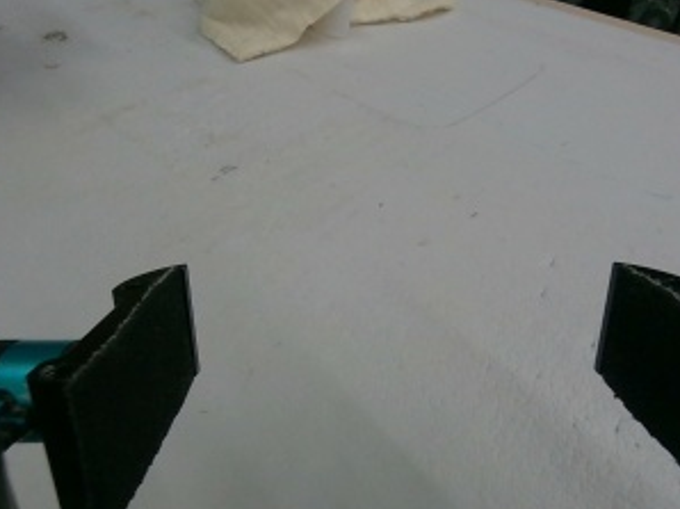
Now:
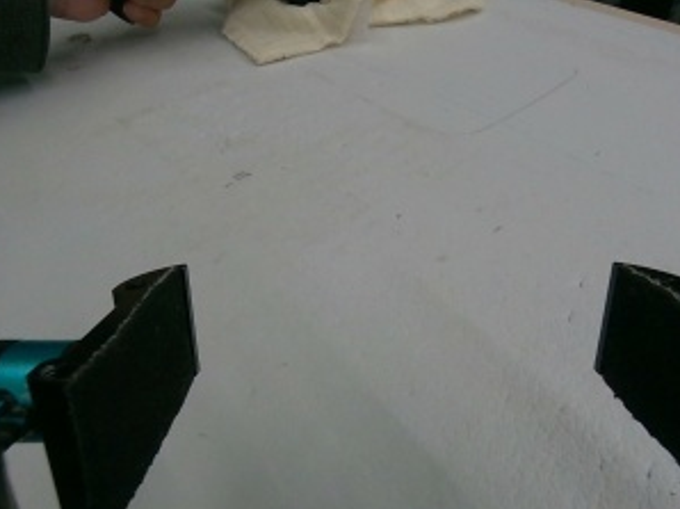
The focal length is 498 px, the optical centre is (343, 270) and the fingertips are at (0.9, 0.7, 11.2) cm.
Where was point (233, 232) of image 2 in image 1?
[222, 223]
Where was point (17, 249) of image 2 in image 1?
[7, 247]
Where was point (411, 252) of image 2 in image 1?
[394, 238]
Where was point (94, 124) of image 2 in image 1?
[78, 121]
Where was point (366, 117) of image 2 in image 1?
[345, 112]
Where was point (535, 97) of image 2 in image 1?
[504, 91]
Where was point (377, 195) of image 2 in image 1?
[359, 185]
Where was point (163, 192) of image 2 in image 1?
[151, 187]
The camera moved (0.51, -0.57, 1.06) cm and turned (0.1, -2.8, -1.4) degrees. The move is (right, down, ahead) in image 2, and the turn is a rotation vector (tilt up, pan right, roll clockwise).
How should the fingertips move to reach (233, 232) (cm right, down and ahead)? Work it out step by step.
In image 1: (222, 223)
Lens distortion: small
With the camera's turn undone = (222, 223) rotated by (-0.1, 2.8, 1.4) degrees = (249, 222)
Parallax in x = 249 - 233 = 16 px
Pixels from centre = 249 - 343 = -94 px
Depth = (focal length · move right - pixels from centre · move ahead) / parallax = (498 · 0.51 - (-94) · 1.06) / 16 = (253.98 - (-99.64)) / 16 = 353.62 / 16 = 22.1 cm
Right of the camera = (x - centre x) · depth / focal length = (233 - 343) · 22.1 / 498 = -4.9 cm
Down from the camera = (y - centre y) · depth / focal length = (232 - 270) · 22.1 / 498 = -1.7 cm
From the fingertips = (right, down, depth) - fingertips = (-4.9, -1.7, 22.1) - (0.9, 0.7, 11.2) = (-5.8, -2.4, 10.9) cm
Would closing now pinch that exact spot? no
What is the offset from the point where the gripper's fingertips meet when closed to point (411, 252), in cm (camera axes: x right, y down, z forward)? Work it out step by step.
In image 1: (394, 238)
Lens distortion: small
With the camera's turn undone = (394, 238) rotated by (-0.1, 2.8, 1.4) degrees = (419, 240)
Parallax in y = 240 - 252 = -12 px
Pixels from centre = 240 - 270 = -30 px
Depth = (focal length · move down - pixels from centre · move ahead) / parallax = (498 · (-0.57) - (-30) · 1.06) / (-12) = (-283.86 - (-31.8)) / (-12) = -252.06 / (-12) = 21.0 cm
Right of the camera = (x - centre x) · depth / focal length = (411 - 343) · 21.0 / 498 = 2.9 cm
Down from the camera = (y - centre y) · depth / focal length = (252 - 270) · 21.0 / 498 = -0.8 cm
From the fingertips = (right, down, depth) - fingertips = (2.9, -0.8, 21.0) - (0.9, 0.7, 11.2) = (2.0, -1.5, 9.8) cm
Would closing now pinch that exact spot? no
